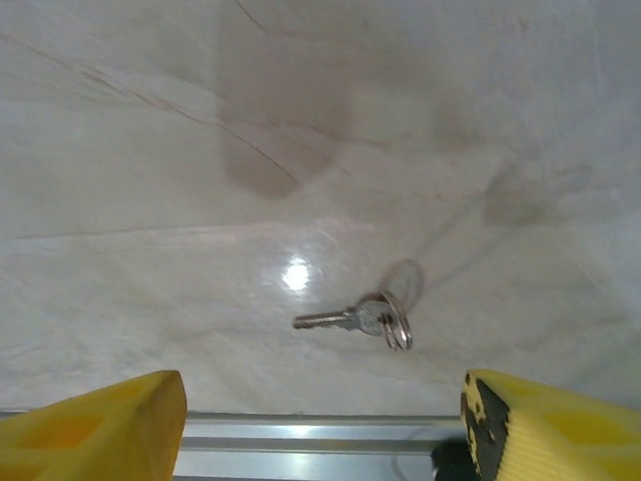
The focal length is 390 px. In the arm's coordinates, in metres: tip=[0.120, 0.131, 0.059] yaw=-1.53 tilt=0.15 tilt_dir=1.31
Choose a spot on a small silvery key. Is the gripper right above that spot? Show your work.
Small silvery key: pixel (379, 316)
Spot straight below the gripper: (341, 283)
Offset right in the image ≈ 0.014 m
Offset up in the image ≈ -0.012 m
Image right, in the arm's axes = (cos(yaw), sin(yaw)) = (cos(-1.53), sin(-1.53)) = (0.041, -0.999)
Image up, in the arm's axes = (-sin(yaw), cos(yaw)) = (0.999, 0.041)
Move = offset right · image right + offset up · image up = 0.014 · (0.041, -0.999) + (-0.012) · (0.999, 0.041) = (-0.011, -0.014) m
Goal = tip + move = (0.120, 0.131) + (-0.011, -0.014) = (0.109, 0.117) m
Distance to move = √((-0.011)² + (-0.014)²) = 0.018 m
Lined up (within 0.02 m)? 0.018 < 0.02, so yes
